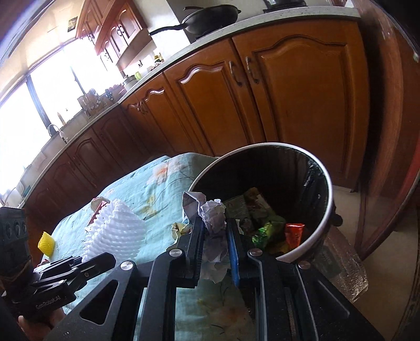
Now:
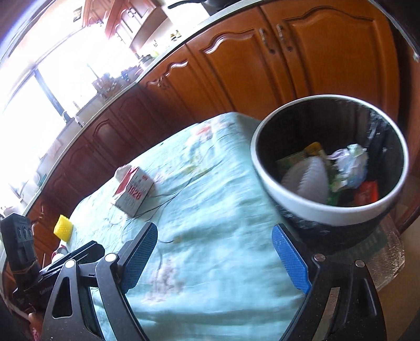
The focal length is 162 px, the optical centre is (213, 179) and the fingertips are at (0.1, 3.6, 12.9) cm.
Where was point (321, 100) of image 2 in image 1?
[262, 147]
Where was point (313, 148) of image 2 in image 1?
[251, 192]
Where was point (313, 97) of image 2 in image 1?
[256, 145]
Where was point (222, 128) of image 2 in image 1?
[176, 172]
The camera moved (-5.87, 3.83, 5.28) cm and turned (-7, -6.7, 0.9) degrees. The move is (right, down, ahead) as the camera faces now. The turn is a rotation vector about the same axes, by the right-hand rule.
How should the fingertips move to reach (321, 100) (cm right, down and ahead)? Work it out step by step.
Same point in image 1: (262, 147)
Lens distortion: too large to triangulate
Depth by eye ≈ 18.6 cm
Right of the camera ≈ 16.6 cm
Down from the camera ≈ -12.3 cm
From the fingertips = (right, down, depth) − fingertips = (16.6, -12.3, 18.6) − (0.1, 3.6, 12.9) = (16.5, -15.9, 5.7) cm
Between the fingers? no
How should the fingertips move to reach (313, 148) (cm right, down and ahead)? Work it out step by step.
Same point in image 1: (251, 192)
Lens distortion: too large to triangulate
Depth by eye ≈ 22.5 cm
Right of the camera ≈ 16.3 cm
Down from the camera ≈ -5.1 cm
From the fingertips = (right, down, depth) − fingertips = (16.3, -5.1, 22.5) − (0.1, 3.6, 12.9) = (16.2, -8.7, 9.6) cm
Between the fingers? no
